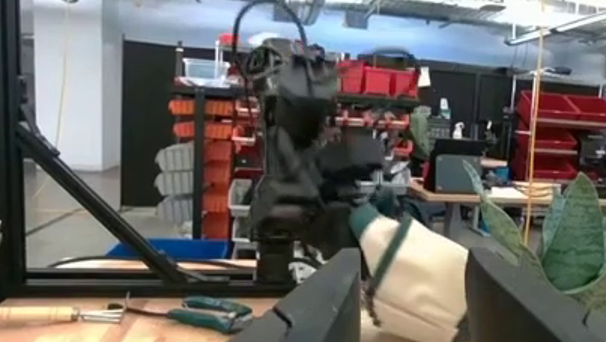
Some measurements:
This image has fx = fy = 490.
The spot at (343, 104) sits 2.40 m from the camera.
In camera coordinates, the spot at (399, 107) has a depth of 2.44 m.
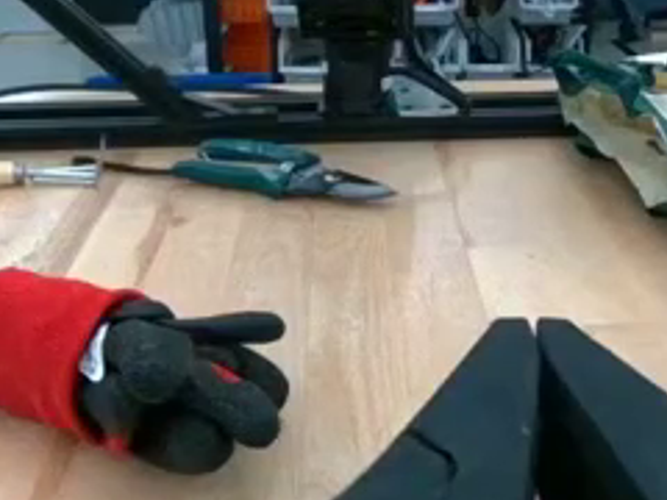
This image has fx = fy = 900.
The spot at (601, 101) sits 0.63 m from the camera.
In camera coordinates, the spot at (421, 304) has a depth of 0.49 m.
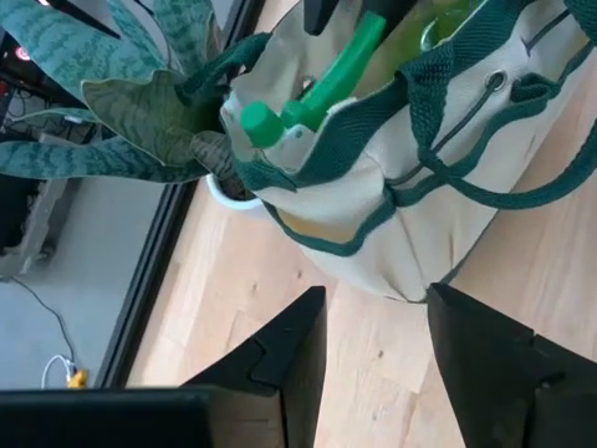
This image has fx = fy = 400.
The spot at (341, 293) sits 0.34 m from the camera.
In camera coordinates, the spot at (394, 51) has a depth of 0.16 m.
